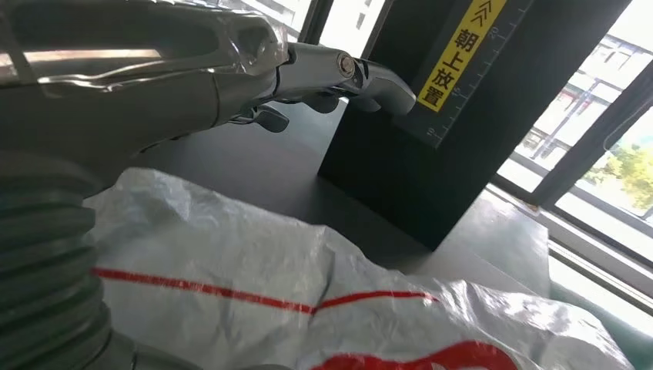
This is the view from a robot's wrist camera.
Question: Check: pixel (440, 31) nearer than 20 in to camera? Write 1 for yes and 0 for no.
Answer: 1

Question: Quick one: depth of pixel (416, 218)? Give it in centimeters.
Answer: approx. 32.3 cm

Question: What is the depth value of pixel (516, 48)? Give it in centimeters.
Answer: approx. 24.4 cm

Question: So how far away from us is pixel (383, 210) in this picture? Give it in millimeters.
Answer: approx. 339 mm

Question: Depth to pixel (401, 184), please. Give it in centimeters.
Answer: approx. 32.1 cm

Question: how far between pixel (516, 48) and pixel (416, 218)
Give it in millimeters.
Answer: approx. 164 mm

